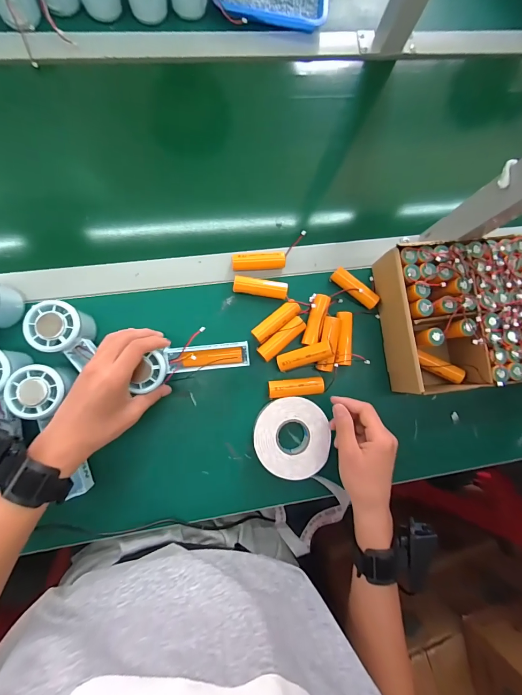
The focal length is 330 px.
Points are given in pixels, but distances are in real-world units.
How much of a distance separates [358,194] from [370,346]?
4.032 feet

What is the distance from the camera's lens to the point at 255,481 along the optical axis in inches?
17.07

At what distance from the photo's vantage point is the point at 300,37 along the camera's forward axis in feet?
1.612

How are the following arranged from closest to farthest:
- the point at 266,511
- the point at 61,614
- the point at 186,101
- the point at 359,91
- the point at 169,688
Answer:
the point at 169,688
the point at 61,614
the point at 266,511
the point at 359,91
the point at 186,101

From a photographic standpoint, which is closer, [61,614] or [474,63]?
[61,614]

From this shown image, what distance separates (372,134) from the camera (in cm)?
127.3

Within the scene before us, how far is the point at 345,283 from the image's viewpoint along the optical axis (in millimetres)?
441

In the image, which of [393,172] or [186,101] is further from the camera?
[393,172]

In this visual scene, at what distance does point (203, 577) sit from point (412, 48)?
2.561ft

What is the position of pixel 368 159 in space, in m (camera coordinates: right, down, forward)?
(0.453, -0.802, 1.327)

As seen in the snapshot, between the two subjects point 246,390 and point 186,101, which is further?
point 186,101

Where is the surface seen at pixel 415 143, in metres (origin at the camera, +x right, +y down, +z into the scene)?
(0.588, -0.786, 1.189)

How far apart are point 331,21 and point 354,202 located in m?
1.023

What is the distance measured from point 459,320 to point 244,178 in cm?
95.2

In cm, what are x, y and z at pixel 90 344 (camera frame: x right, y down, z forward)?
(-20.1, -0.7, 39.3)

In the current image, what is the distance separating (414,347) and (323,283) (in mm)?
148

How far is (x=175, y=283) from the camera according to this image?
0.440 metres

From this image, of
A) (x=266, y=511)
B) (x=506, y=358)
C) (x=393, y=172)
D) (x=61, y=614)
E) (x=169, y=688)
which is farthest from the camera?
(x=393, y=172)

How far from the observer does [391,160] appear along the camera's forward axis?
4.224 feet

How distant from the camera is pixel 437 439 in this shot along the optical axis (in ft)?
1.508

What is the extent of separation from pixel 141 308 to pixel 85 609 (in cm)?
31.9

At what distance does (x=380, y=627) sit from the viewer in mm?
354

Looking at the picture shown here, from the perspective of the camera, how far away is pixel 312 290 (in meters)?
0.456
